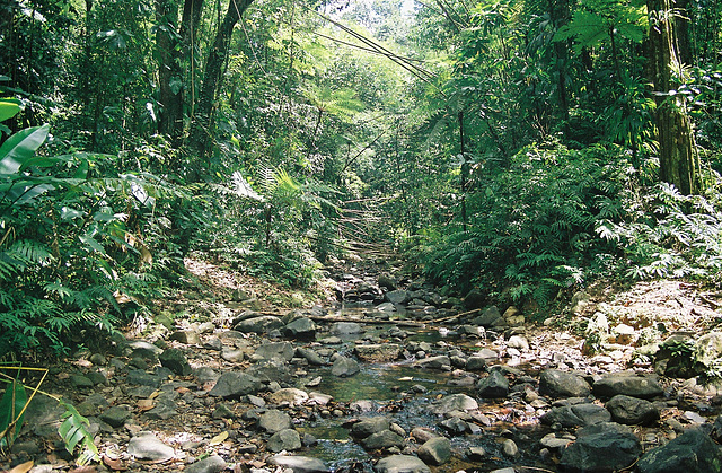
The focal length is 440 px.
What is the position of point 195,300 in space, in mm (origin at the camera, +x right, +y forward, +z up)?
(-2024, 5422, -788)

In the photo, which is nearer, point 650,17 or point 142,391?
point 142,391

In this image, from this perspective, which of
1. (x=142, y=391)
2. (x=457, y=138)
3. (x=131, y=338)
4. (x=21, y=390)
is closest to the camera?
(x=21, y=390)

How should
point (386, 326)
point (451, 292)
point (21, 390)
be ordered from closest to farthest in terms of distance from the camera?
point (21, 390)
point (386, 326)
point (451, 292)

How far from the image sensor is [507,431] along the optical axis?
3012mm

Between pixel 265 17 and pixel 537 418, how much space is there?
26.1 feet

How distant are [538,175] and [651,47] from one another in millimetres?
1871

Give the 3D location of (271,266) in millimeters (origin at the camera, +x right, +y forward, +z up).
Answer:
(-1587, 7832, -539)

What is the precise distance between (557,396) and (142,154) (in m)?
4.28

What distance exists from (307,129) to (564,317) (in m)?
8.09

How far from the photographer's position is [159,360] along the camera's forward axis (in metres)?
3.69

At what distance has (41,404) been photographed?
7.85 feet

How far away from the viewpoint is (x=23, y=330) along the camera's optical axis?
102 inches

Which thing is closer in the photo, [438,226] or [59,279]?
[59,279]

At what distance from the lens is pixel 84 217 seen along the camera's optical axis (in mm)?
2893

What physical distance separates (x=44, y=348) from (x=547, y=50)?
756 centimetres

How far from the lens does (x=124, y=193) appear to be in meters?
2.91

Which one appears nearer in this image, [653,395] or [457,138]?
[653,395]

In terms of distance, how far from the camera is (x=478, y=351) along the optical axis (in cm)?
493

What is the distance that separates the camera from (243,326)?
5383mm

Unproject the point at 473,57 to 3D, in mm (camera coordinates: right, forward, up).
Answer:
(2199, 8672, 3514)

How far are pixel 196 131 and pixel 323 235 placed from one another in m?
5.27

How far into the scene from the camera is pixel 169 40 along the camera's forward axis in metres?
5.04
